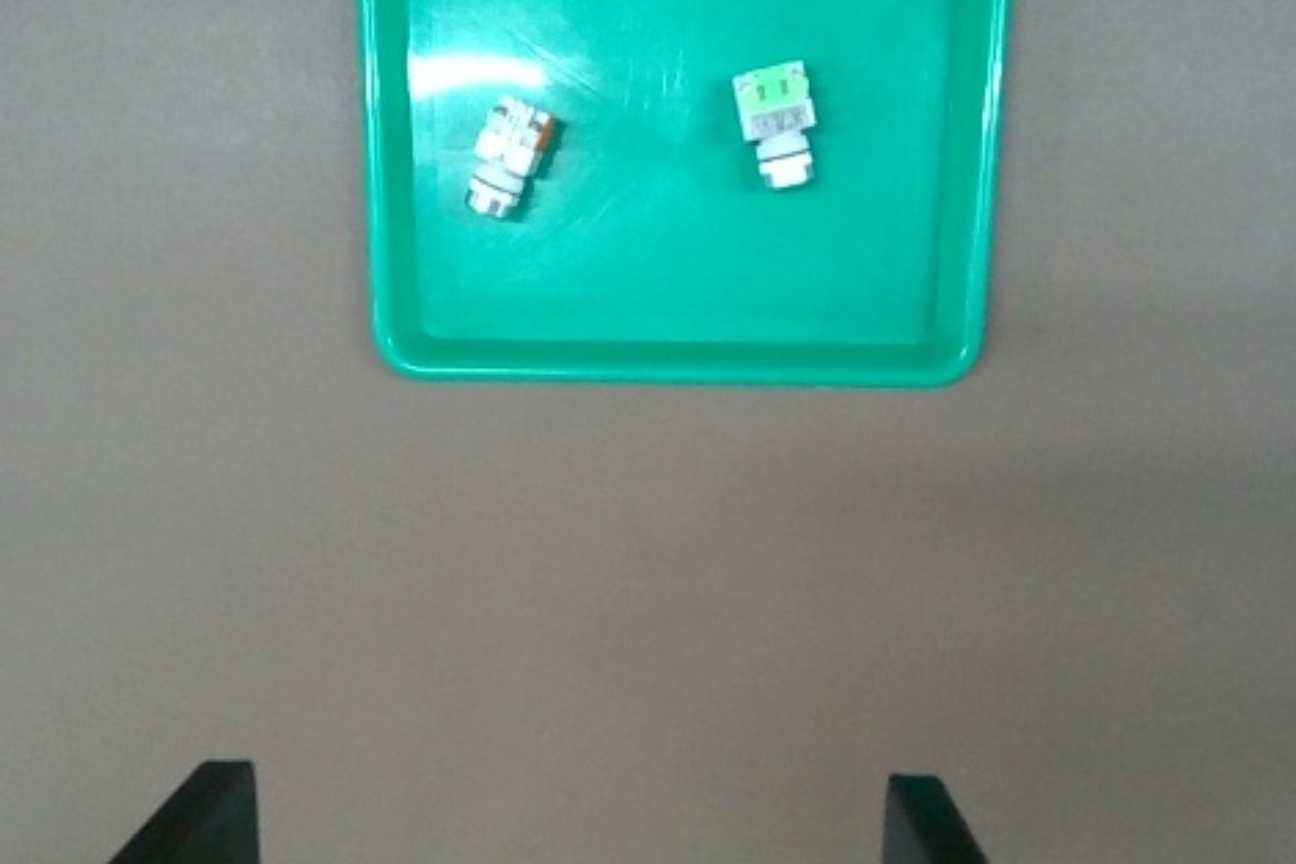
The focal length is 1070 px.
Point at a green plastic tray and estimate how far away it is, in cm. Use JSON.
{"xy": [650, 262], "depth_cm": 60.4}
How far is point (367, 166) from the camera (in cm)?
59.6
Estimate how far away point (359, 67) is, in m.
0.585
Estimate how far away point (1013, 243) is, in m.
0.597
